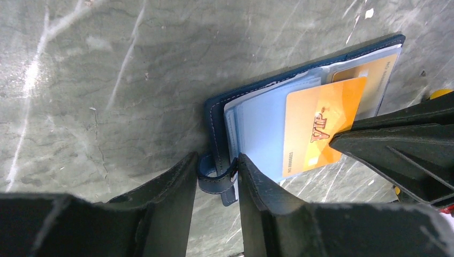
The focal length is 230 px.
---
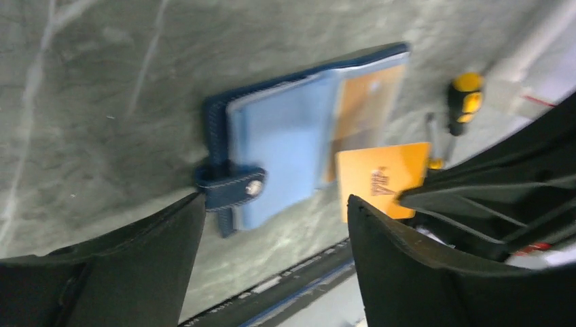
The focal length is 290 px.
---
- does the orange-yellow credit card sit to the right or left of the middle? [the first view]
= right
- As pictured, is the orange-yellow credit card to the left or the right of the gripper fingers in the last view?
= right
